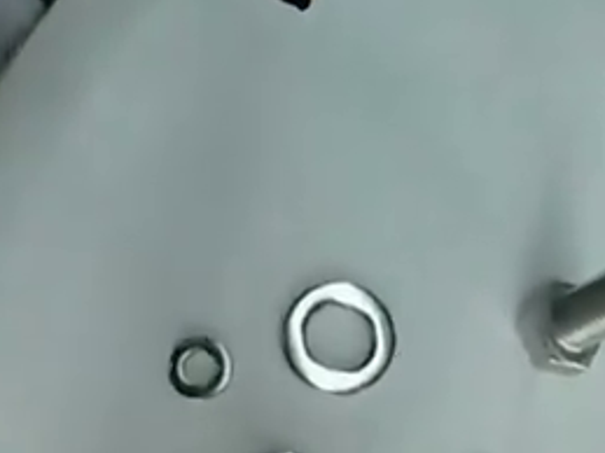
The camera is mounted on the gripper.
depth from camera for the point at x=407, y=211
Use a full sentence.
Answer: From the viewpoint of this photo, the point at x=407, y=211 is 6.8 in away.
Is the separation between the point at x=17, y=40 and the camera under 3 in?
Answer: Nope.
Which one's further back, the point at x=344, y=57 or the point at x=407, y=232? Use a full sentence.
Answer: Of the point at x=344, y=57 and the point at x=407, y=232, the more distant from the viewpoint is the point at x=344, y=57.
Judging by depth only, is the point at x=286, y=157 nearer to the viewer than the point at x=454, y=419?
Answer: Nope.
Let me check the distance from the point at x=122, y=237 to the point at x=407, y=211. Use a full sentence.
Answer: As the crow flies, the point at x=122, y=237 to the point at x=407, y=211 is 3.9 in.
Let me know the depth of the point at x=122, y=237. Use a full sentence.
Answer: Seen from the camera, the point at x=122, y=237 lies at a depth of 6.3 in.
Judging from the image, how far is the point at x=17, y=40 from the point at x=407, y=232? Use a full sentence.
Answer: The point at x=17, y=40 and the point at x=407, y=232 sit about 8.1 in from each other.
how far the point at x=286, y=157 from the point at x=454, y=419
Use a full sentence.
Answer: From the point at x=286, y=157 to the point at x=454, y=419 it is 4.2 in.
